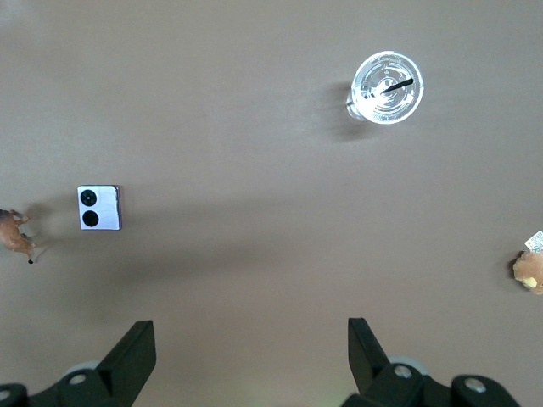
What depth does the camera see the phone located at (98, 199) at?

around 24.3 inches

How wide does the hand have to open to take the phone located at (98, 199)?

around 3.1 inches

